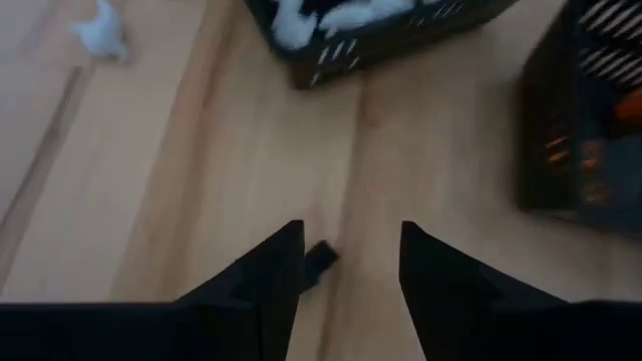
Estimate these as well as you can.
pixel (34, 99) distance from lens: 157 mm.
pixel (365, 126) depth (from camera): 170 mm.
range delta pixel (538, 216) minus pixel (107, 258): 24 mm.
